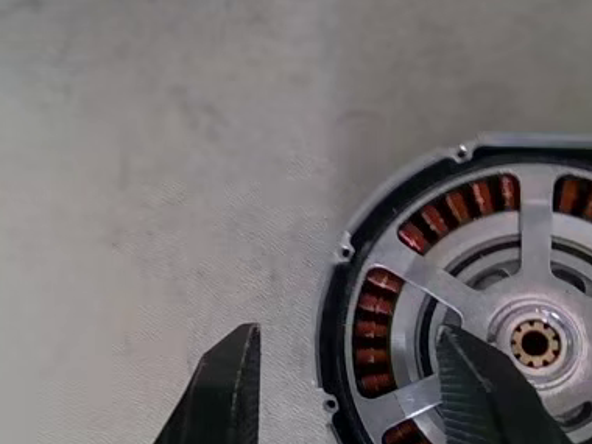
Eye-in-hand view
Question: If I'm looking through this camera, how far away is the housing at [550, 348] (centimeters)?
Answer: 11.2 centimeters, roughly.

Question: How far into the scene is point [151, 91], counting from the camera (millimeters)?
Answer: About 199 millimeters from the camera.

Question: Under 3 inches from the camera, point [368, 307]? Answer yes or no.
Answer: no

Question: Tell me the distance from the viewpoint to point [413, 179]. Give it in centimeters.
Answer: It's 12.3 centimeters away.

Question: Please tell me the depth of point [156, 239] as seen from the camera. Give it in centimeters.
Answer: Somewhere near 18.9 centimeters.

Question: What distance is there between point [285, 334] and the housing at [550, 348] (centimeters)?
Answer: Around 8.0 centimeters, point to point.

